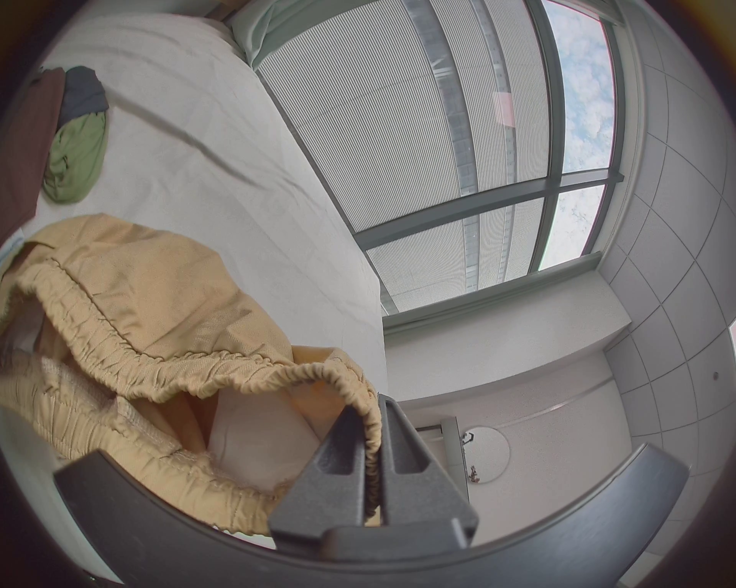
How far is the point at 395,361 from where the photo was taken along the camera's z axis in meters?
1.97

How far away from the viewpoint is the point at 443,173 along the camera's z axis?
1.13 metres

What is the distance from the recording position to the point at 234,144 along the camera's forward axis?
1.315 feet

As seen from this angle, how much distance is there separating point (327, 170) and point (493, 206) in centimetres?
112.9

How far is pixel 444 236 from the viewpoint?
4.627ft

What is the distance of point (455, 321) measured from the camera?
6.349 feet

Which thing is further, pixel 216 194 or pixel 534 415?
pixel 534 415

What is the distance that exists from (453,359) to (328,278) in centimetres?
155.3

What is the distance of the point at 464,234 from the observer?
1.41 metres

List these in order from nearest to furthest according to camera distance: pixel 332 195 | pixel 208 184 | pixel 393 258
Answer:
pixel 208 184, pixel 332 195, pixel 393 258

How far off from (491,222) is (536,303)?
1.08m

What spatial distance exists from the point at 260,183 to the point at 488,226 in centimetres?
153.7

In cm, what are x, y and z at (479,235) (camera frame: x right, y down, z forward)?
(88.9, -47.1, 141.8)

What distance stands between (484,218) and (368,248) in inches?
35.91

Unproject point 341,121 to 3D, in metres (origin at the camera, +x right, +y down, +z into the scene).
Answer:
(-0.137, -0.909, 0.831)

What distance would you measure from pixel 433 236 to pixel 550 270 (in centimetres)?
145.7

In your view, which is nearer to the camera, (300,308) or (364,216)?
(300,308)

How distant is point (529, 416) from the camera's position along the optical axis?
163.6 cm

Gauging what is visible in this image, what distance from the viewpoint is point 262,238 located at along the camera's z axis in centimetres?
46.2

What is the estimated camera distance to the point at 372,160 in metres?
1.03

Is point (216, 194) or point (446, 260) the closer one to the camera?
point (216, 194)

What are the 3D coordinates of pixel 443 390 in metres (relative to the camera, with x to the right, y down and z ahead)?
(0.705, 0.888, 1.661)

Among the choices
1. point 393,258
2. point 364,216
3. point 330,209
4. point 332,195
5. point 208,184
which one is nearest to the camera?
point 208,184
